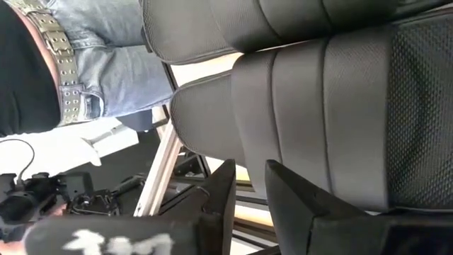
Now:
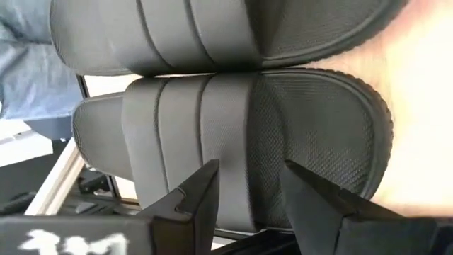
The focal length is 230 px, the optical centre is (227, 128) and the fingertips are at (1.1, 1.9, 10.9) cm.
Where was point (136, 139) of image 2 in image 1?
[247, 117]
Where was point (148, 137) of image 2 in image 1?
[261, 112]
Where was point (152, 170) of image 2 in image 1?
[263, 146]
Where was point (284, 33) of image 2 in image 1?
out of view
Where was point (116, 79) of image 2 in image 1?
[204, 64]
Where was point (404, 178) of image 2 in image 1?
out of view
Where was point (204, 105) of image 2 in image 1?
[327, 71]
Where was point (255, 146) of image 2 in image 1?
[392, 110]
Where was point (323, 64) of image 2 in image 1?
out of view
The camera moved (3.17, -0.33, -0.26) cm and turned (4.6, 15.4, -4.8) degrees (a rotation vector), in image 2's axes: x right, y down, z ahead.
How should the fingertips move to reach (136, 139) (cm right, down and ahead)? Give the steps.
Match in image 1: (247, 117)
Lens distortion: small
Without the rotation = (247, 117) rotated by (-4.6, -15.4, 4.8) degrees = (185, 135)
Disparity in x = 185 - 136 = 49 px
Pixels from centre = 185 - 227 = -42 px
Depth = (focal length × move right - pixels from centre × move ahead) / disparity = (230 × 3.17 - (-42) × (-0.26)) / 49 = (729.1 - 10.92) / 49 = 718.18 / 49 = 14.7 cm
Right of the camera = (x - centre x) × depth / focal length = (136 - 227) × 14.7 / 230 = -5.8 cm
Down from the camera = (y - centre y) × depth / focal length = (139 - 128) × 14.7 / 230 = 0.7 cm
From the fingertips = (right, down, depth) - fingertips = (-5.8, 0.7, 14.7) - (1.1, 1.9, 10.9) = (-6.9, -1.2, 3.8) cm
Between the fingers? no
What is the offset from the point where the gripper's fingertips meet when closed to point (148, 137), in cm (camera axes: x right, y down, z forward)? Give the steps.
Match in image 1: (261, 112)
Lens distortion: small
Without the rotation = (261, 112) rotated by (-4.6, -15.4, 4.8) degrees = (199, 131)
Disparity in x = 199 - 148 = 51 px
Pixels from centre = 199 - 227 = -28 px
Depth = (focal length × move right - pixels from centre × move ahead) / disparity = (230 × 3.17 - (-28) × (-0.26)) / 51 = (729.1 - 7.28) / 51 = 721.82 / 51 = 14.2 cm
Right of the camera = (x - centre x) × depth / focal length = (148 - 227) × 14.2 / 230 = -4.9 cm
Down from the camera = (y - centre y) × depth / focal length = (137 - 128) × 14.2 / 230 = 0.6 cm
From the fingertips = (right, down, depth) - fingertips = (-4.9, 0.6, 14.2) - (1.1, 1.9, 10.9) = (-6.0, -1.3, 3.3) cm
Between the fingers? no
